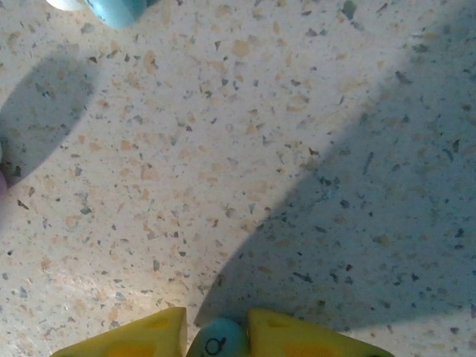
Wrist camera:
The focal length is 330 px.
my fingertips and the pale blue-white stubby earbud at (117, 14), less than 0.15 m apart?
yep
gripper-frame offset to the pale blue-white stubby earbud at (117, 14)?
0.024 m to the left; 0.078 m up; 0.020 m forward
